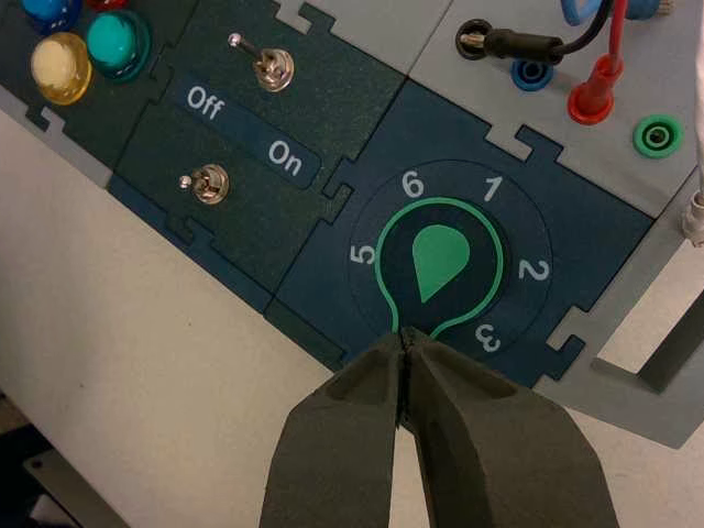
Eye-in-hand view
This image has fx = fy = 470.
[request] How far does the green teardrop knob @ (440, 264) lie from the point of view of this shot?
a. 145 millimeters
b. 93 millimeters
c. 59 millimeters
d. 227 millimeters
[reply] a
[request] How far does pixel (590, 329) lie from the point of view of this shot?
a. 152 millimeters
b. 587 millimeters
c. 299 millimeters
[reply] a
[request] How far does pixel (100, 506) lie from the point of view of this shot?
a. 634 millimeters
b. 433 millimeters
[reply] b
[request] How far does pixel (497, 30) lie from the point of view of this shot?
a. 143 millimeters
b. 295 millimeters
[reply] a
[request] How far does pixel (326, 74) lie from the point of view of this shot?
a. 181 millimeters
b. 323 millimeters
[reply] a
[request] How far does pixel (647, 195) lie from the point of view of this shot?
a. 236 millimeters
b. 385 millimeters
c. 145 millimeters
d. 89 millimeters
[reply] c
